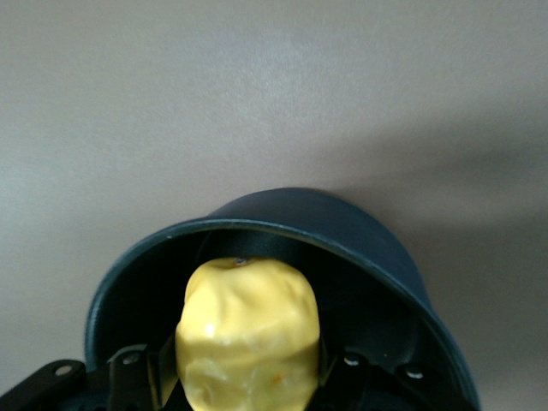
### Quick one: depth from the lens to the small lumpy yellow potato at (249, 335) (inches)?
4.6 inches.

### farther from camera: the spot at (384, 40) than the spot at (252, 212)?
Yes.

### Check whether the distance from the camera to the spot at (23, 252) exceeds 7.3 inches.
Yes.

